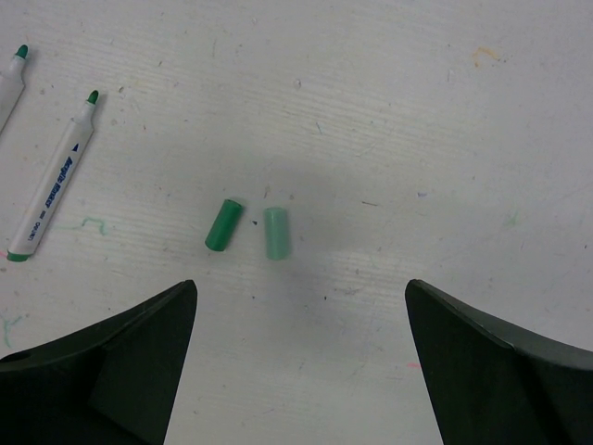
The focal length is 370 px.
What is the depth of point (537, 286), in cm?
24.0
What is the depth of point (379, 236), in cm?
22.9
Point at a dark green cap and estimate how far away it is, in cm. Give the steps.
Pixel: (219, 236)
Opposite edges: (213, 249), (235, 202)
Span in pixels = √((235 - 213)² + (249 - 202)²) = 52 px
Physical span ≈ 3.1 cm
Depth = focal length × physical span / span in pixels = 370 × 3.1 / 52 = 22.1 cm
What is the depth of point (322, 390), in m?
0.248
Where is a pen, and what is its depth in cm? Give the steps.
Pixel: (58, 173)
Opposite edges: (15, 261), (97, 93)
Span in pixels = √((97 - 15)² + (261 - 93)²) = 187 px
Physical span ≈ 11.1 cm
Depth = focal length × physical span / span in pixels = 370 × 11.1 / 187 = 22.0 cm
